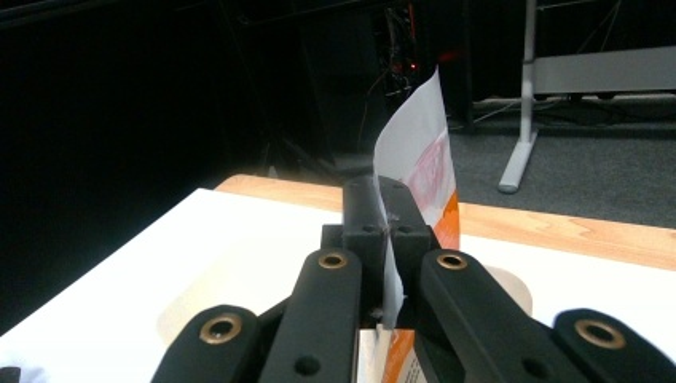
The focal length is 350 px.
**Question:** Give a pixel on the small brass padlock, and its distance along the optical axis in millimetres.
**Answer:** No small brass padlock in view

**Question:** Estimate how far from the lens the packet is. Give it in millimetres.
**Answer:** 139

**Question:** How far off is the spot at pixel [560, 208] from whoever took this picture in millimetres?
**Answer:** 1209

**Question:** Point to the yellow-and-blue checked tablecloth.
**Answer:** Not found

